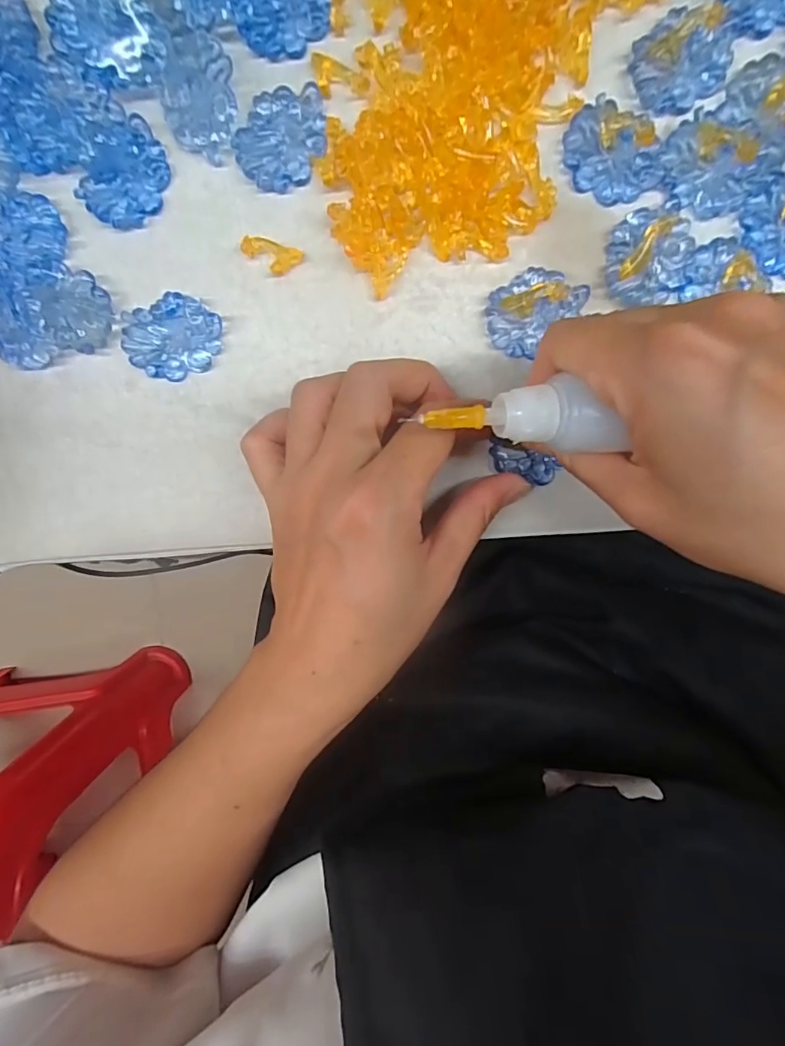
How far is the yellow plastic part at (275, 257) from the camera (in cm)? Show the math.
Endpoints: (240, 243), (302, 263)
Physical size ≈ 2.5 cm
Size in the image = sqrt((302 - 240)^2 + (263 - 243)^2) = 65 px
Focal length ≈ 510 px
Distance from the camera = focal length * physical size / size in the image = 510 * 2.5 / 65 = 19.6 cm
